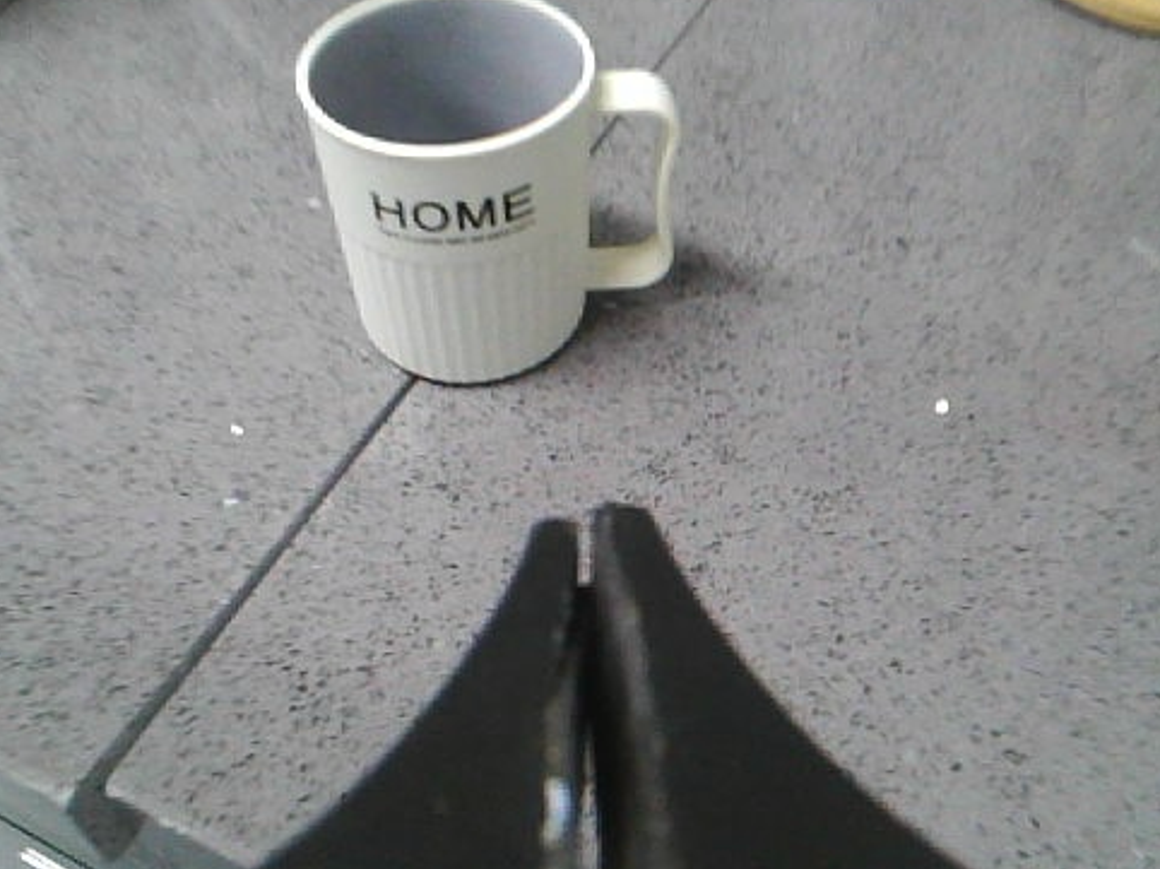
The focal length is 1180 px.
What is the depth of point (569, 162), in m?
0.324
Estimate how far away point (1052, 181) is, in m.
0.438
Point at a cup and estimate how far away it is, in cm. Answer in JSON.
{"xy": [456, 99], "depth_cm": 37.1}
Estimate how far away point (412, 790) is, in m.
0.069
